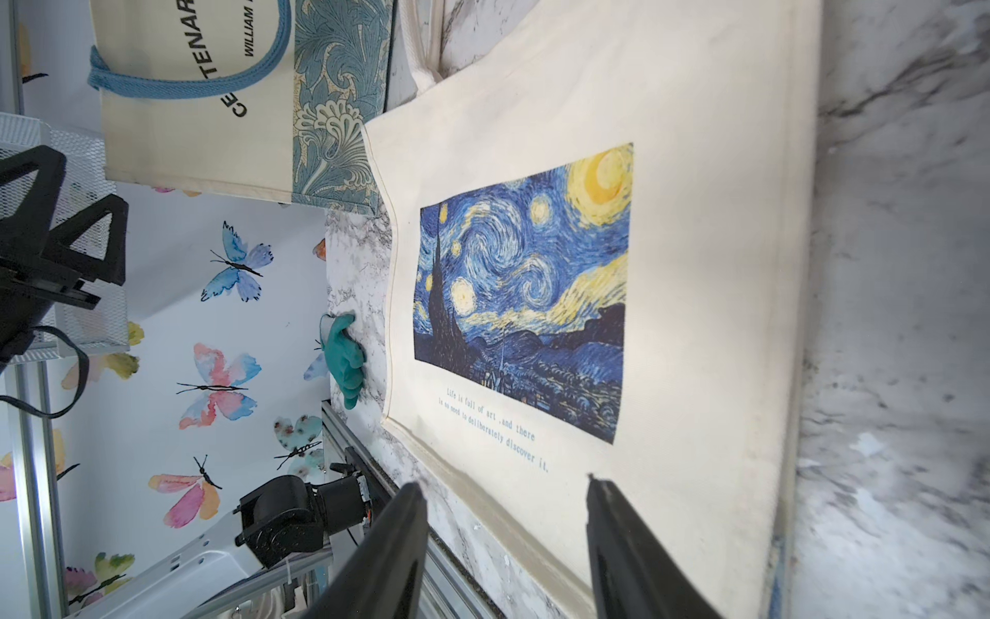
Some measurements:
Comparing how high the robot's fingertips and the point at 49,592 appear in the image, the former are higher.
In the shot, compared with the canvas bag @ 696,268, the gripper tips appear lower.
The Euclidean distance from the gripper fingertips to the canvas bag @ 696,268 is 12.3 centimetres.
